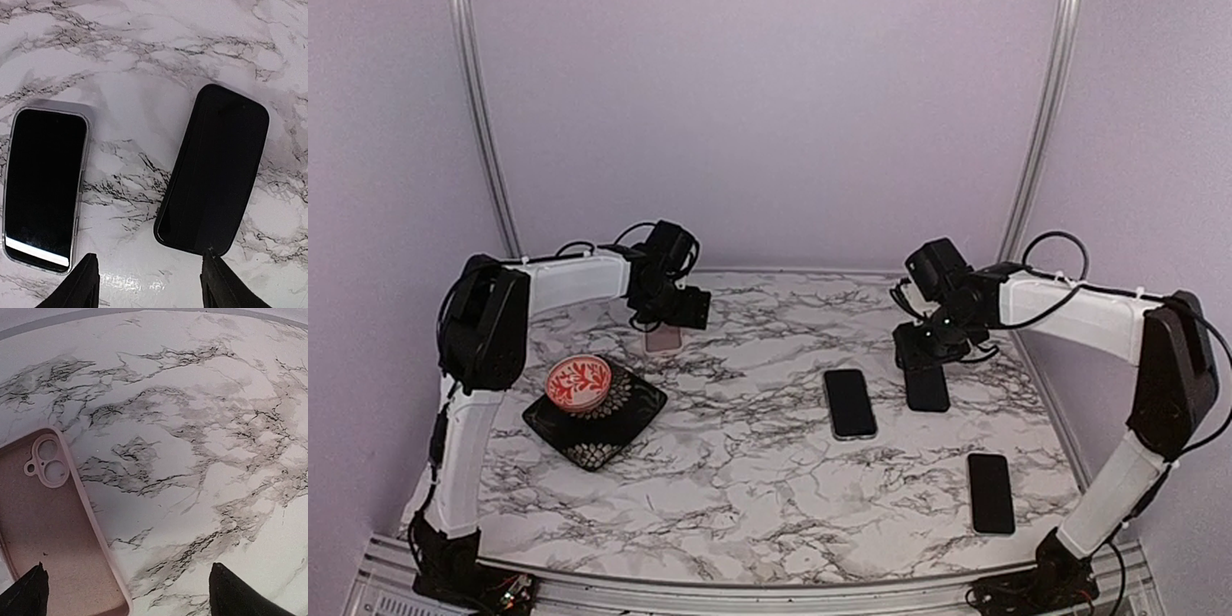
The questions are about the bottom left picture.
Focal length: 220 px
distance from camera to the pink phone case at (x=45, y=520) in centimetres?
about 14.5cm
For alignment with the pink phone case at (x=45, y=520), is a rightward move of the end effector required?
no
